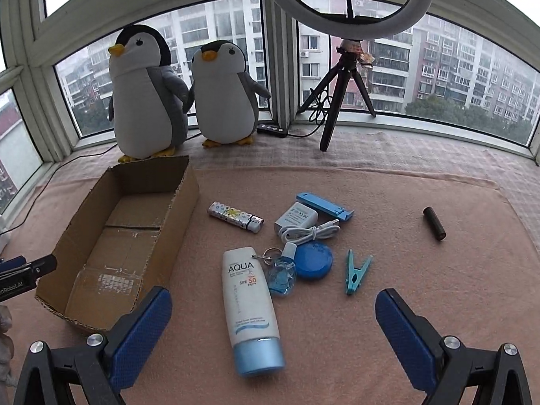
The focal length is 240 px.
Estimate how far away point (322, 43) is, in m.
0.41
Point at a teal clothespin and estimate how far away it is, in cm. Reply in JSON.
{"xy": [355, 274], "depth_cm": 25.1}
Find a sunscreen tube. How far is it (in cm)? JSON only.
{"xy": [252, 328], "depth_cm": 20.0}
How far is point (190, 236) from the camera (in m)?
0.32
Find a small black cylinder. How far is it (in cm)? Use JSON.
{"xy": [439, 230], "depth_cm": 27.8}
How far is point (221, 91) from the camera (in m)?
0.40
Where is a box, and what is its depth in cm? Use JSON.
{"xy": [117, 248], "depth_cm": 30.1}
